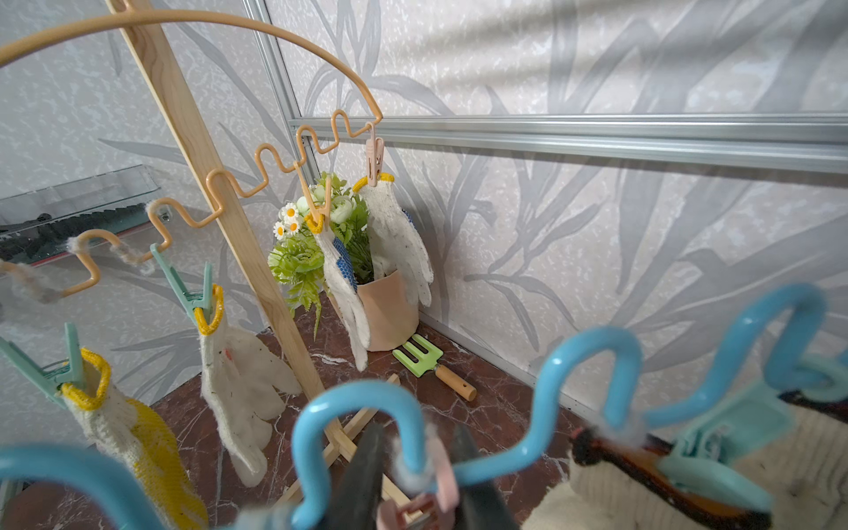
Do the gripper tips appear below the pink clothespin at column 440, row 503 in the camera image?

no

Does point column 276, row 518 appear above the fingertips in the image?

no

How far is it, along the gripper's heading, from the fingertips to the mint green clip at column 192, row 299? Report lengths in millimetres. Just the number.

160

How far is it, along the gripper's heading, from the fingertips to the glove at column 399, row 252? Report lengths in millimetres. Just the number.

366

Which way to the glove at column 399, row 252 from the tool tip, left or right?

left

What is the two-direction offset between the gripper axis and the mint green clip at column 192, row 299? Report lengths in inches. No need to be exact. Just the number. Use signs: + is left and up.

+8, -2

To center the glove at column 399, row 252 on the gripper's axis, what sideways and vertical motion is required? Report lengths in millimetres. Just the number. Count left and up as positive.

+28, -104

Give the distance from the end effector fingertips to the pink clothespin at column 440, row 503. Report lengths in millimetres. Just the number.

26

